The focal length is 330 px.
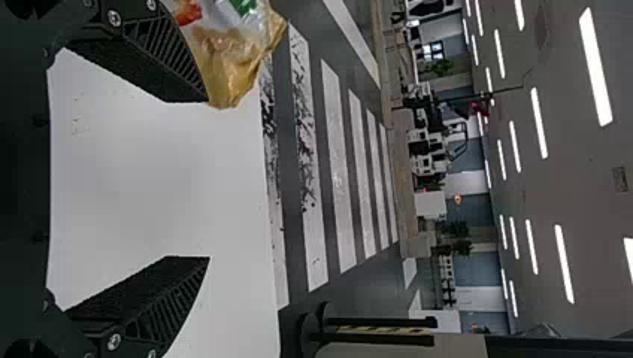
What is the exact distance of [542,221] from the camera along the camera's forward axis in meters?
6.336

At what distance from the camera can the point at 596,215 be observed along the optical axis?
3930 millimetres

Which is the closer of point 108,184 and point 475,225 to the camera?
point 108,184

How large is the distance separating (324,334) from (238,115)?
2.057 m

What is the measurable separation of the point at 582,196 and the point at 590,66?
5.703 feet

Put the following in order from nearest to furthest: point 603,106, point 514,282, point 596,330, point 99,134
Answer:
point 99,134
point 603,106
point 596,330
point 514,282

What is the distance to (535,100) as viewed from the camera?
5.613 m

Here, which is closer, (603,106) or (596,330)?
(603,106)

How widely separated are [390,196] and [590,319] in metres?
3.402

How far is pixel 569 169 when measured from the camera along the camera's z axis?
457.5 cm

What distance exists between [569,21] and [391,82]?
3.829 m

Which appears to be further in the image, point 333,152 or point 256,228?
point 333,152

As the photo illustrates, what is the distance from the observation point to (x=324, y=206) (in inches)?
118.94

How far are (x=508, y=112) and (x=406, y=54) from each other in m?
3.823

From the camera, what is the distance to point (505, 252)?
11.509 m

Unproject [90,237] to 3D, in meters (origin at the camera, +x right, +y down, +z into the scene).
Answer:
(-0.255, 0.067, 0.354)

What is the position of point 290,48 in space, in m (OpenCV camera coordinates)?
(-0.266, -1.101, 2.753)

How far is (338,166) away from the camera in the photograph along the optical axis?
3.537m

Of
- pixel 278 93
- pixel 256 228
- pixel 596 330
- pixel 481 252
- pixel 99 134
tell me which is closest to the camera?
pixel 99 134

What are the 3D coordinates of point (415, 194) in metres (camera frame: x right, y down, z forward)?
(2.480, 0.449, 8.542)

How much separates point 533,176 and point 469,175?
288.10 inches

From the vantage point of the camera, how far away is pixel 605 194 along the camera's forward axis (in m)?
3.623

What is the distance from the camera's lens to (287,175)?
2.426 meters
